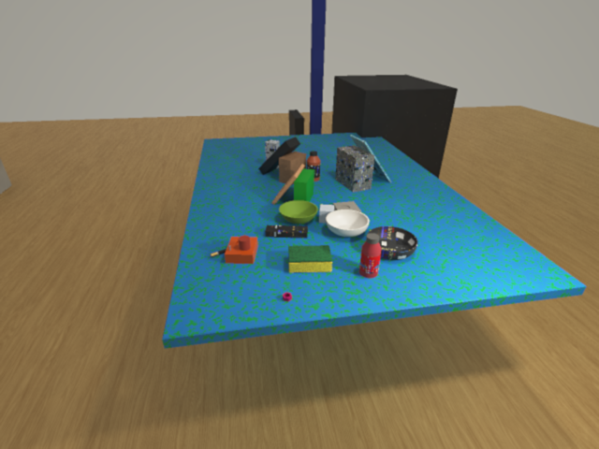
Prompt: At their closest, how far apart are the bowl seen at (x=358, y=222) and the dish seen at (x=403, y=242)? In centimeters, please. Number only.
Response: 1.6

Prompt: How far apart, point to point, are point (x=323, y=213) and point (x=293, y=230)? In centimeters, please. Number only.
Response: 12.5

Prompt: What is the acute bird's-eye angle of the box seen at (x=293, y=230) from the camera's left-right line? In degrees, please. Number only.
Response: 3

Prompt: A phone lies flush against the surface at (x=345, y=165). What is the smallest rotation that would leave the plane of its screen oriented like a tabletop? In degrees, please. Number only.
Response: 90

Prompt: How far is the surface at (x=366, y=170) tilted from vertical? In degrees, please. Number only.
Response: 0

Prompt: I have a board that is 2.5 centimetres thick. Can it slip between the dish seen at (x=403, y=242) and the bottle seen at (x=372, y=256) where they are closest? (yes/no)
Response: Yes.

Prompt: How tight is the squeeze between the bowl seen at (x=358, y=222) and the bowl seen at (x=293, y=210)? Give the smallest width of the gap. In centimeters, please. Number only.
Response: 4.1

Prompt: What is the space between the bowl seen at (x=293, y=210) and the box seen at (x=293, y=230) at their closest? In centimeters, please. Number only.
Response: 2.0

